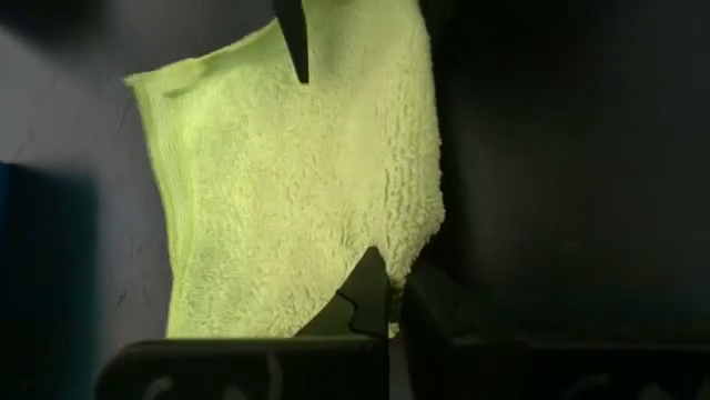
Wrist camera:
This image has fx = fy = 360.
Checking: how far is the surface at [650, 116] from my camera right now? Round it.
12 centimetres
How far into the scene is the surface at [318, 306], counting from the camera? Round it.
13 centimetres
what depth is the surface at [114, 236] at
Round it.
22 centimetres
